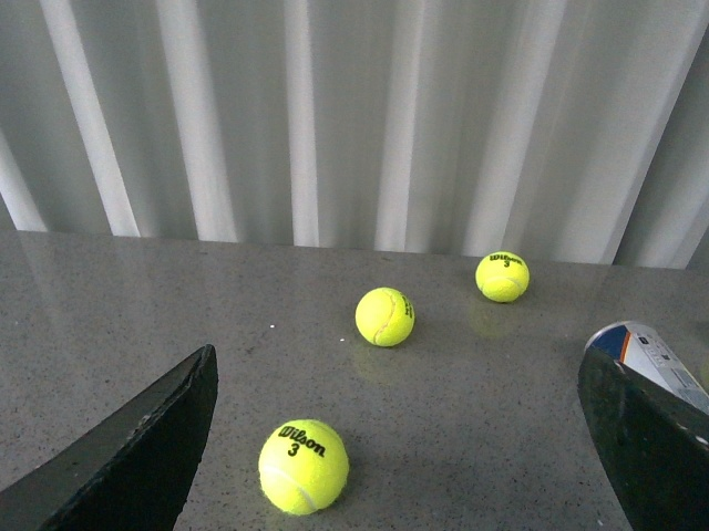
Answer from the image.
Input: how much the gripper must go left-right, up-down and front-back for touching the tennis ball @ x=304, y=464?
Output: left: 2 inches, then down: 8 inches, then forward: 5 inches
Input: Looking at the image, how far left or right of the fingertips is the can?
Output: right: 9 inches
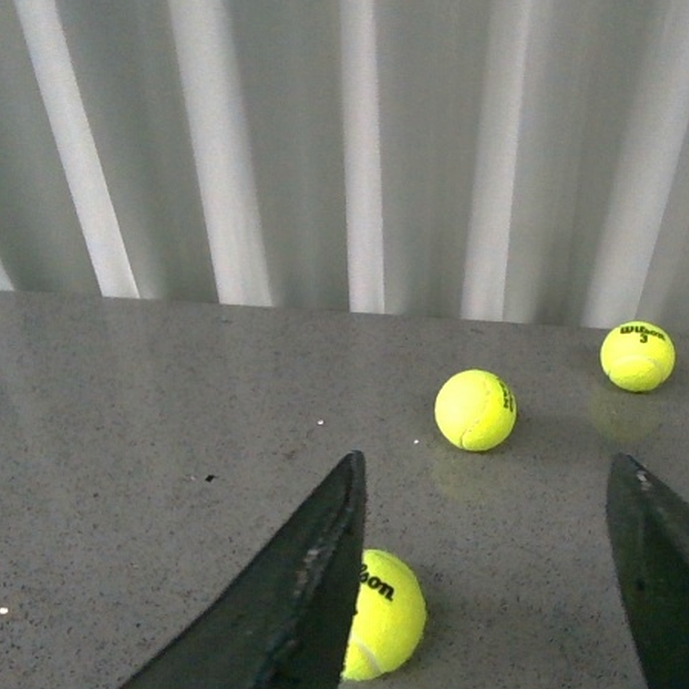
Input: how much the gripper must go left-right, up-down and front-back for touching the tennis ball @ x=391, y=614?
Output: left: 1 inch, then down: 8 inches, then forward: 5 inches
